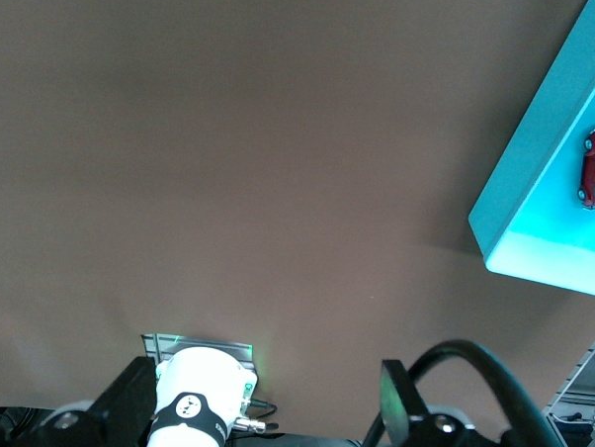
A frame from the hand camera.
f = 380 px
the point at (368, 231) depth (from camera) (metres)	0.531
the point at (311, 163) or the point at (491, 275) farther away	point at (491, 275)
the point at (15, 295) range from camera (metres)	0.617
